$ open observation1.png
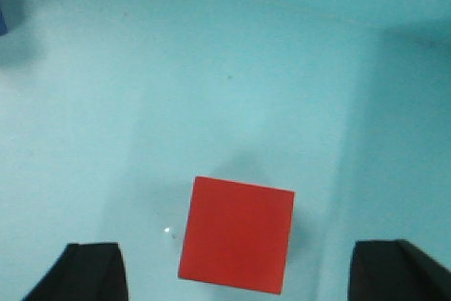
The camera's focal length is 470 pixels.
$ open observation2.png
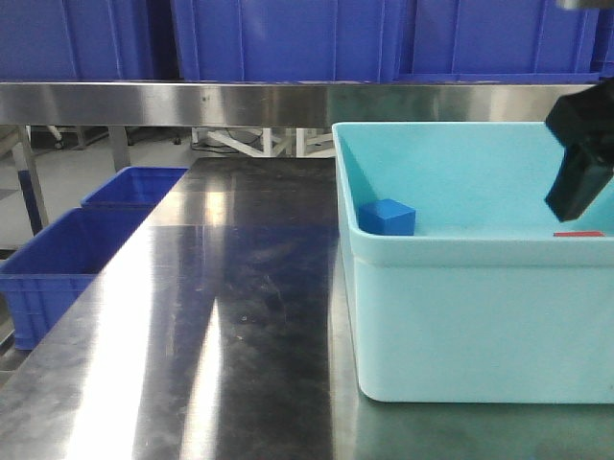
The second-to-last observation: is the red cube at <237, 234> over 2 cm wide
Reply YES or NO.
YES
